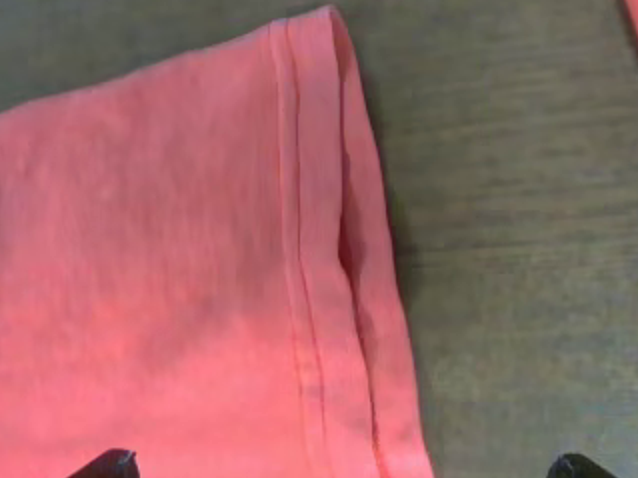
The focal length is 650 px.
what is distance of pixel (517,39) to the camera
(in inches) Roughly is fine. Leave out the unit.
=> 7
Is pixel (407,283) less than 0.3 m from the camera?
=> yes
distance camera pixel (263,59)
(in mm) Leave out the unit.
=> 189
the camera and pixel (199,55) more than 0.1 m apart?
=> yes
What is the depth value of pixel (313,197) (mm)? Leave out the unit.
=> 180
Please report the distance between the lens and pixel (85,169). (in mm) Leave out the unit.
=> 204
